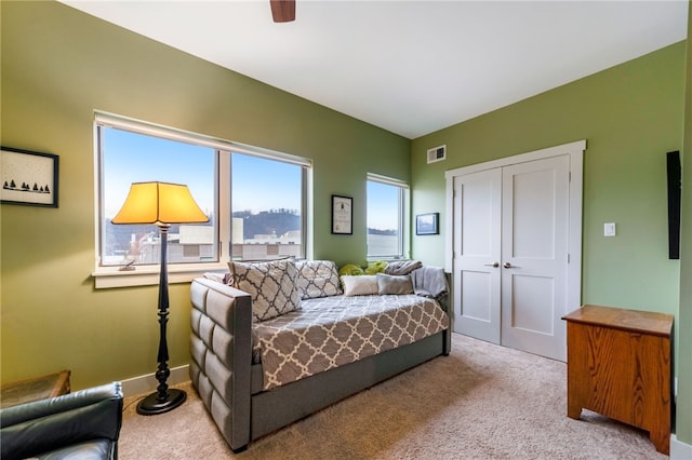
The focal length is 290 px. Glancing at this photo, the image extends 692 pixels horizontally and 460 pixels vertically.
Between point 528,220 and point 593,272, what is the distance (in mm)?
699

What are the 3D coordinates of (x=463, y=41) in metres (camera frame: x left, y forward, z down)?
(-0.87, 2.17, -1.40)

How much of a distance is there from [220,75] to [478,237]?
311 cm

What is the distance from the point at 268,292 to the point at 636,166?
3067mm

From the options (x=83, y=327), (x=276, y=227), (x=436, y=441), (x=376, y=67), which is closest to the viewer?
(x=436, y=441)

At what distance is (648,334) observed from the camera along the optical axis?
159 cm

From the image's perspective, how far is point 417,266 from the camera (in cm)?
313

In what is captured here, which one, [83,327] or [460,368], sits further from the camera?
[460,368]

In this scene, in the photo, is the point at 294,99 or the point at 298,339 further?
the point at 294,99

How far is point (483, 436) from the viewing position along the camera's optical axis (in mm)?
1667

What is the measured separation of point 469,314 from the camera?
11.4 ft

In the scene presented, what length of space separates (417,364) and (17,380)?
2.71 m

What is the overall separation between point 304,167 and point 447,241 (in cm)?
198

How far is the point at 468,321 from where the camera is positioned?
3.48 metres

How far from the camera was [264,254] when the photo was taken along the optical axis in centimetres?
287

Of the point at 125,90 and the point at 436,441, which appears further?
the point at 125,90

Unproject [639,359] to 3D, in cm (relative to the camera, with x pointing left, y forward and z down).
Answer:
(-163, 162, 72)

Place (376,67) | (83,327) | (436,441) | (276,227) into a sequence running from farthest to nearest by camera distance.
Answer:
(276,227), (376,67), (83,327), (436,441)

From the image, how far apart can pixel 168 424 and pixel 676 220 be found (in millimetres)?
3652

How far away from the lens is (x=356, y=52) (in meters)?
2.31

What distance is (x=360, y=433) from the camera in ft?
5.52

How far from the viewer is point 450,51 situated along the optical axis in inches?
89.8

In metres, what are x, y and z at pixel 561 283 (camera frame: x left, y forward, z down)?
(-2.03, 2.75, 0.50)
